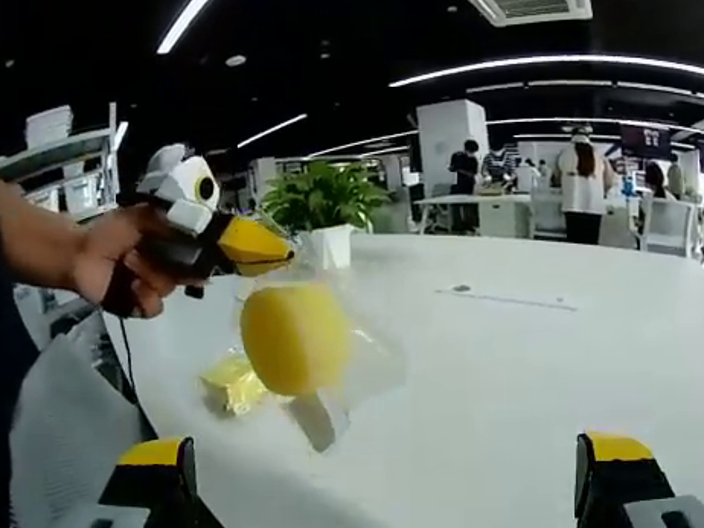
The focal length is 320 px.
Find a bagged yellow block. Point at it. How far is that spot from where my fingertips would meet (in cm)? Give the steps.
Where the fingertips would meet: at (413, 430), depth ≈ 12.8 cm
Bagged yellow block: at (296, 340), depth ≈ 17.4 cm
Forward = object depth − fingertip depth = 17.4 − 12.8 = 4.6 cm
Right of the fingertips ≈ -6.2 cm
Down from the fingertips ≈ -3.3 cm
Total distance = √(forward² + right² + down²) = √(4.6² + (-6.2)² + (-3.3)²) = 8.4 cm
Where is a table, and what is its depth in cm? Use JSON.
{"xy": [537, 397], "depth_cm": 32.0}
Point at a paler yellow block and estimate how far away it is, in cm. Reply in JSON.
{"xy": [235, 382], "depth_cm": 34.2}
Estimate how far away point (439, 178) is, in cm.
552.0
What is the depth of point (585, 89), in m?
3.840
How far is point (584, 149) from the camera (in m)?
2.031
